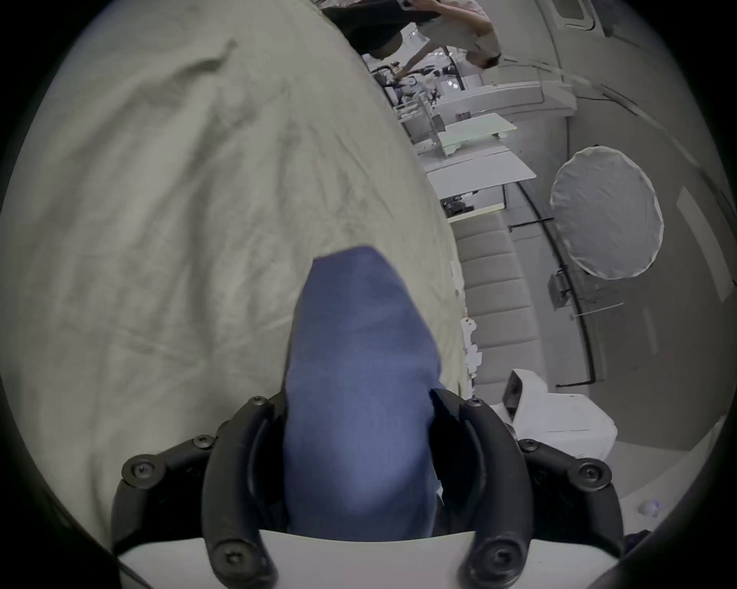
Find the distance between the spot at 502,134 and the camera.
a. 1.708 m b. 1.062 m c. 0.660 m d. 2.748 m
d
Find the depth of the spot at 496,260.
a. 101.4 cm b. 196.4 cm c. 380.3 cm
a
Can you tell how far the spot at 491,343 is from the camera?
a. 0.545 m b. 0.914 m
b
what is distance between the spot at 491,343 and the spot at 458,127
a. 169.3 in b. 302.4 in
a
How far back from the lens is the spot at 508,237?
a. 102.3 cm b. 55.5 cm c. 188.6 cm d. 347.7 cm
a
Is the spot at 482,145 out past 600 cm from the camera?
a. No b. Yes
a
